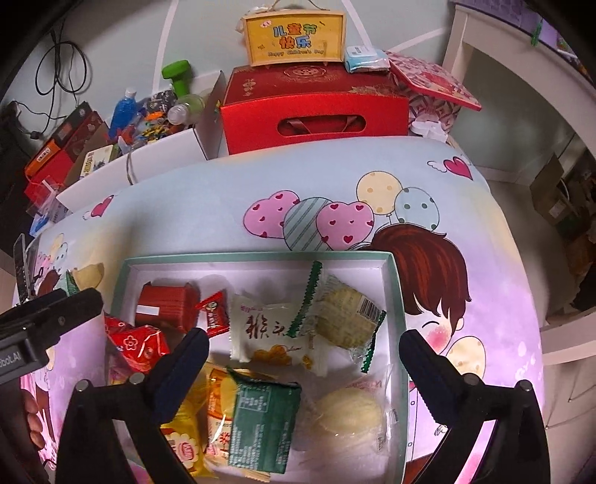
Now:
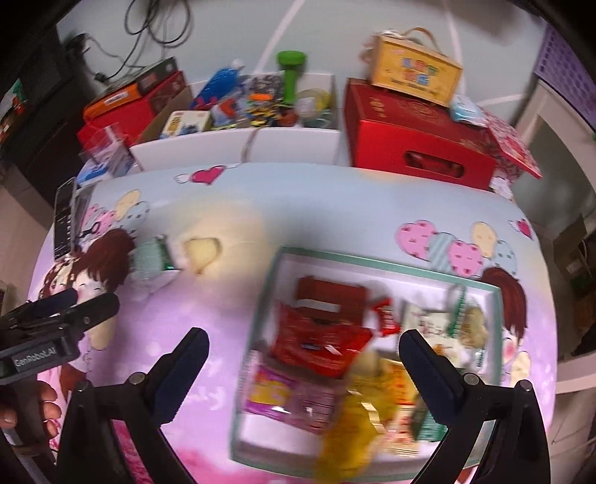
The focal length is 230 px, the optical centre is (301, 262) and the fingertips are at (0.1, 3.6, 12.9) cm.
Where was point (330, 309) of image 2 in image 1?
[155, 313]
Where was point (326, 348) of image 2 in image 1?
[129, 351]
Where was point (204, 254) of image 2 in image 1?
[88, 279]
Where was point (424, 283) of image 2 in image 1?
[265, 267]
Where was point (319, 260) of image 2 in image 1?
[155, 265]
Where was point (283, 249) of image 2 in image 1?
[126, 262]
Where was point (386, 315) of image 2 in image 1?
[210, 313]
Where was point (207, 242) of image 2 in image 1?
[91, 268]
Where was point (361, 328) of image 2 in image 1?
[157, 330]
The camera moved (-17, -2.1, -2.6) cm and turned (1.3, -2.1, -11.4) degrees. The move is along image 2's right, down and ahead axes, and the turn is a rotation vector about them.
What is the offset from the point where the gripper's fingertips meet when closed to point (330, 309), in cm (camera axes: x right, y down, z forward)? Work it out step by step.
Same point in image 1: (155, 313)
Lens distortion: too large to triangulate
Depth by eye ~ 21.4 cm
Right of the camera ~ 2.8 cm
Down from the camera ~ 4.5 cm
Offset = (right, down, depth) - fingertips = (2.8, 4.5, 21.4) - (0.1, 3.6, 12.9) = (2.7, 0.9, 8.5) cm
If I closed now, would that point be between the fingertips? no
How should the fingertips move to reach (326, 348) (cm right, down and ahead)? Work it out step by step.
Same point in image 1: (129, 351)
Lens distortion: too large to triangulate
Depth by eye ~ 17.0 cm
Right of the camera ~ 1.9 cm
Down from the camera ~ 6.7 cm
Offset = (right, down, depth) - fingertips = (1.9, 6.7, 17.0) - (0.1, 3.6, 12.9) = (1.8, 3.1, 4.1) cm
If I closed now, would that point be between the fingertips? no
